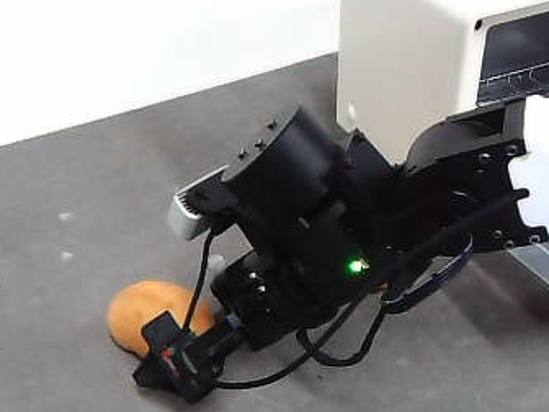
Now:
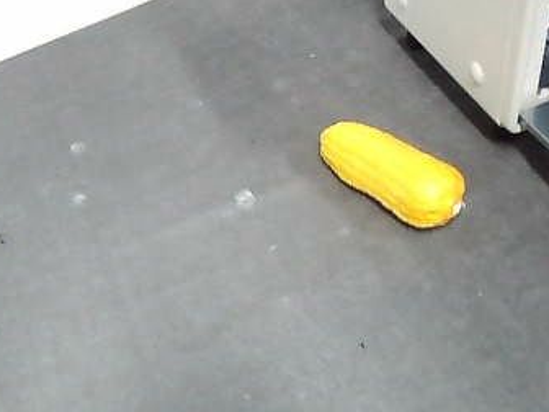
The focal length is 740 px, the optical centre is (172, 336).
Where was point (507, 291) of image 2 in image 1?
[442, 339]
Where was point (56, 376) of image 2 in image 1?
[41, 396]
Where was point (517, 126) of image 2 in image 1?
hidden
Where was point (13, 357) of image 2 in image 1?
[1, 380]
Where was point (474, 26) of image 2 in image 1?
[411, 132]
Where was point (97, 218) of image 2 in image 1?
[83, 271]
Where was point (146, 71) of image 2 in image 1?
[129, 161]
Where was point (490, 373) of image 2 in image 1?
[430, 401]
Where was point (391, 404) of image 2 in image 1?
out of view
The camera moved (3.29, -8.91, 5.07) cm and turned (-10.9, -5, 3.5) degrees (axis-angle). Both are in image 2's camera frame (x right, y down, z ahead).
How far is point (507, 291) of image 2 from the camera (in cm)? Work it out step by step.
In image 1: (442, 339)
Lens distortion: small
With the camera's turn undone = (442, 339) rotated by (10.9, 5, -3.5) degrees = (519, 174)
Parallax in y = 174 - 291 = -117 px
Pixels from centre = 174 - 336 = -162 px
Depth = (focal length * move down - pixels from centre * move ahead) / parallax = (740 * (-8.91) - (-162) * 5.07) / (-117) = (-6593.4 - (-821.34)) / (-117) = -5772.06 / (-117) = 49.3 cm
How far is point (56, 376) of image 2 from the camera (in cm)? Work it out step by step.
In image 1: (41, 396)
Lens distortion: small
With the camera's turn undone = (41, 396) rotated by (10.9, 5, -3.5) degrees = (106, 261)
Parallax in y = 261 - 376 = -115 px
Pixels from centre = 261 - 336 = -75 px
Depth = (focal length * move down - pixels from centre * move ahead) / parallax = (740 * (-8.91) - (-75) * 5.07) / (-115) = (-6593.4 - (-380.25)) / (-115) = -6213.15 / (-115) = 54.0 cm
